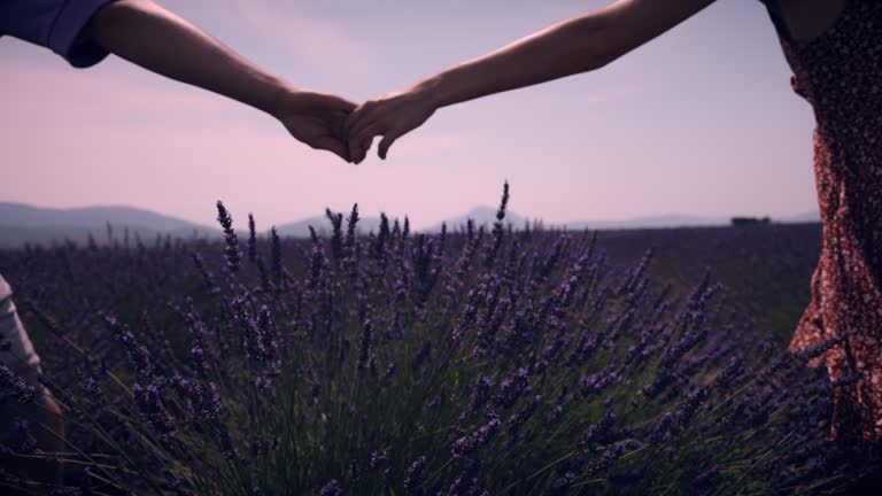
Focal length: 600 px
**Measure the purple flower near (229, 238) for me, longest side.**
Roughly 7.0 cm

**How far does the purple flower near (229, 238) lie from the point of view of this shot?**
Roughly 57.5 cm

